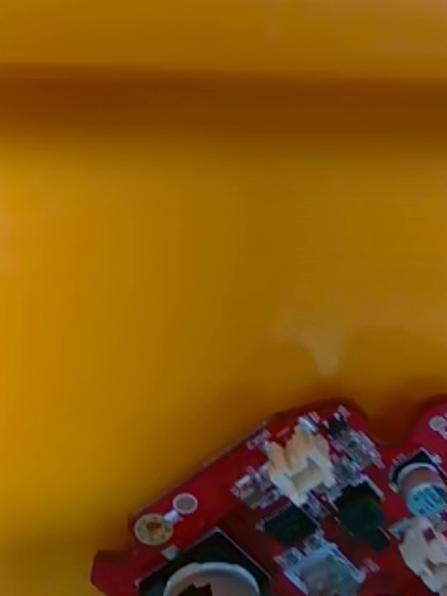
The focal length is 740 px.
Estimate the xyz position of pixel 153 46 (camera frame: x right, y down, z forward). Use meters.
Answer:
(-0.010, -0.034, 0.098)

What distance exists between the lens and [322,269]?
0.366 feet

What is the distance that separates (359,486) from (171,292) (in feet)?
0.14

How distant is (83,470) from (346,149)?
0.06 meters

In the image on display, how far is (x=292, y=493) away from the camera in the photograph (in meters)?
0.11

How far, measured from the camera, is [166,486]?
119mm

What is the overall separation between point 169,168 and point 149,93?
0.035 feet

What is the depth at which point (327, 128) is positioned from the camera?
105mm

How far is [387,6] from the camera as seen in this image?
103 millimetres

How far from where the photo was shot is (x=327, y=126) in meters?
0.10

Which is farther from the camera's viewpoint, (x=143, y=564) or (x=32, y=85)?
(x=143, y=564)

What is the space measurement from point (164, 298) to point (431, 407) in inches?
1.78

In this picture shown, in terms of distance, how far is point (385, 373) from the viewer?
4.73 inches

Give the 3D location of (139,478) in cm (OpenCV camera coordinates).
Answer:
(-1.3, 2.8, 11.7)

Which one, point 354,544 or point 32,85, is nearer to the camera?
point 32,85

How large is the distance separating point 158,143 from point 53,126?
0.047ft

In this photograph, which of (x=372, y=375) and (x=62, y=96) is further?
(x=372, y=375)

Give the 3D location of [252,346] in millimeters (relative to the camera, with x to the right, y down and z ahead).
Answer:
(4, 7, 113)

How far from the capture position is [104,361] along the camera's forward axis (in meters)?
0.11

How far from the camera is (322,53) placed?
0.10m

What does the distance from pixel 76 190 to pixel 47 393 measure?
0.03 metres
